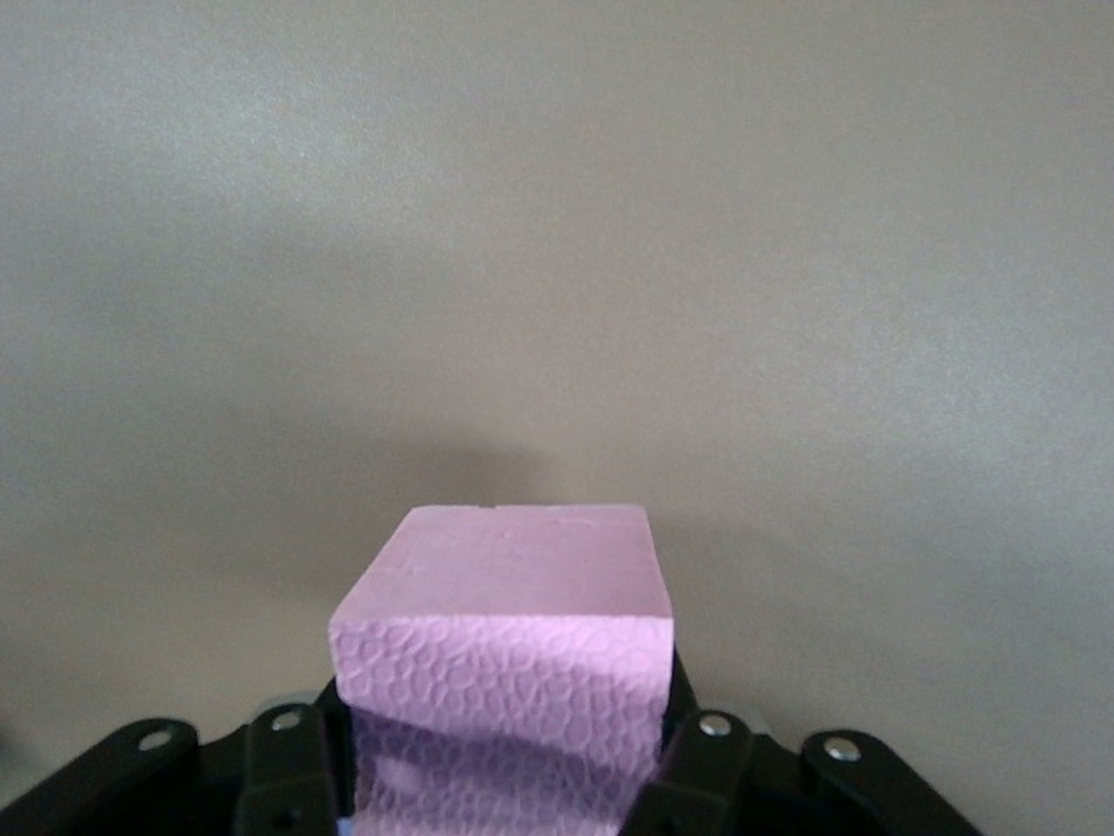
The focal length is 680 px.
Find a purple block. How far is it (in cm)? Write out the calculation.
Position in the image: (500, 640)
Edges: (337, 671), (671, 668)
Apparent size = √((671 − 337)² + (671 − 668)²) = 334 px
Actual size ≈ 5.8 cm
Depth = focal length × actual size / apparent size = 680 × 5.8 / 334 = 11.8 cm
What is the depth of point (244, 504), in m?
0.248
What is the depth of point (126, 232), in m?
0.234
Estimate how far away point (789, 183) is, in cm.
22.0
